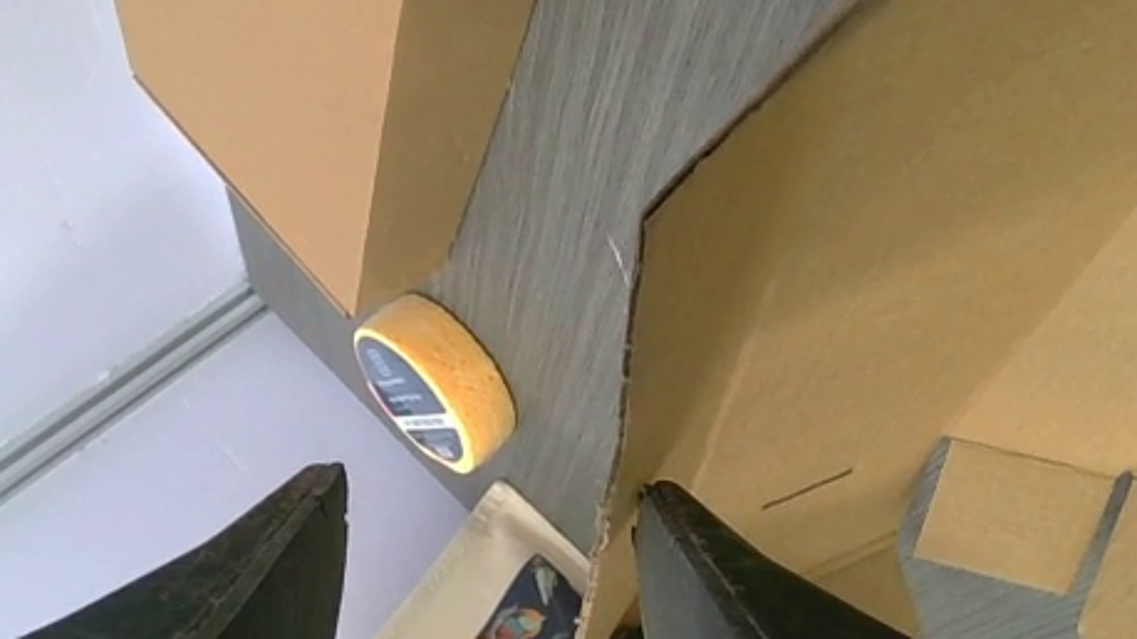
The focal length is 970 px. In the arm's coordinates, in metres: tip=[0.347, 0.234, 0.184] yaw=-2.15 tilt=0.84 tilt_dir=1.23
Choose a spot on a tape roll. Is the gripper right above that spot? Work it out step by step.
Tape roll: pixel (434, 377)
Going straight down, the gripper lands at: (1063, 18)
Offset right in the picture ≈ -0.178 m
Offset up in the picture ≈ -0.324 m
Picture right, in the arm's axes = (cos(yaw), sin(yaw)) = (cos(-2.15), sin(-2.15)) = (-0.547, -0.837)
Picture up, in the arm's axes = (-sin(yaw), cos(yaw)) = (0.837, -0.547)
Move = offset right · picture right + offset up · picture up = -0.178 · (-0.547, -0.837) + (-0.324) · (0.837, -0.547) = (-0.174, 0.326) m
New position = tip + move = (0.347, 0.234) + (-0.174, 0.326) = (0.173, 0.560) m
Length of the move = √((-0.174)² + 0.326²) = 0.370 m
Lined up (within 0.02 m)? 0.370 ≥ 0.02, so no
